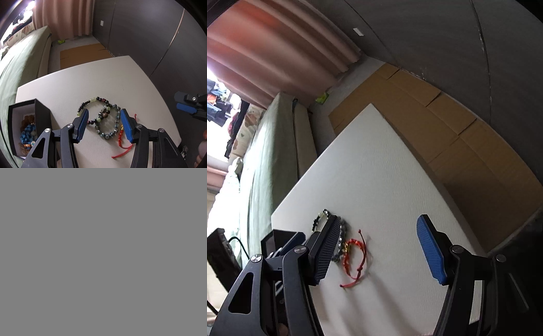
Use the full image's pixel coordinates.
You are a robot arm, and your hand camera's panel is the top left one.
Query: Which is farther from the spot the photo was taken from, the white table @ (x=90, y=82) or the black box @ (x=42, y=116)?
Result: the white table
Query: Is it the dark wall @ (x=148, y=38) or the spot at pixel (x=56, y=100) that's closer to the camera?
Result: the spot at pixel (x=56, y=100)
Query: So which is further, the spot at pixel (x=156, y=78) or the spot at pixel (x=61, y=123)?
Result: the spot at pixel (x=156, y=78)
Query: Estimate the real-world distance between the black box @ (x=42, y=116) and the white table @ (x=90, y=82).
Result: 0.13 m
Query: If I'm looking through this camera, how far away is the spot at pixel (x=79, y=122)?
Result: 0.08 m
